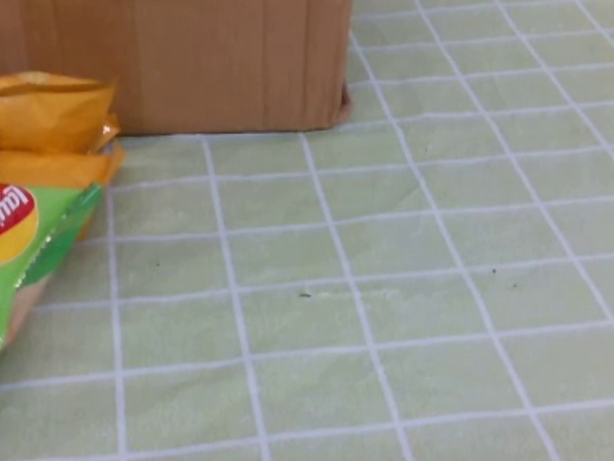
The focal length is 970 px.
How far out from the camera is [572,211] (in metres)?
0.452

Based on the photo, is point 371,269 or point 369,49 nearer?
point 371,269

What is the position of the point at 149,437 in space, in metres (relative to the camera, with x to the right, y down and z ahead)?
(-0.055, 0.072, 0.334)

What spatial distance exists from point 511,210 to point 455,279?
0.195 feet

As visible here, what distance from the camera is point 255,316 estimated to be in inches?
15.20

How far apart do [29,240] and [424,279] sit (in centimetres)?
16.4

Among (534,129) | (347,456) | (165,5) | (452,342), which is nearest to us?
(347,456)

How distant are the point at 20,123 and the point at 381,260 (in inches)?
6.43

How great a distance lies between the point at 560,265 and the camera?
42.1 centimetres

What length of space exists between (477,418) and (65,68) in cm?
25.0

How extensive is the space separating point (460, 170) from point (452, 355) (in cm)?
12.9

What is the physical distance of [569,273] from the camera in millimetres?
417

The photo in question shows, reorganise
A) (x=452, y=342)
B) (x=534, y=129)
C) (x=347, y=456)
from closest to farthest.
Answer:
(x=347, y=456) → (x=452, y=342) → (x=534, y=129)

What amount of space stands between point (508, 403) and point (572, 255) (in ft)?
0.320

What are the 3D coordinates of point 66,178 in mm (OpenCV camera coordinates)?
(-101, -22, 412)

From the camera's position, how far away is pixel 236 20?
0.450 meters

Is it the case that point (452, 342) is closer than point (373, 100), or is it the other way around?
point (452, 342)

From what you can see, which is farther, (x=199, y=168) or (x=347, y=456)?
(x=199, y=168)

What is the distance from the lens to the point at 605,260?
425 mm

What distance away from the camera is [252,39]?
1.502ft

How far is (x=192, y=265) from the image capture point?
1.345 ft

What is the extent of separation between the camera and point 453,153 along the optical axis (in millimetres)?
487

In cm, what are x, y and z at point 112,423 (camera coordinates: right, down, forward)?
(-6.9, 6.8, 33.9)
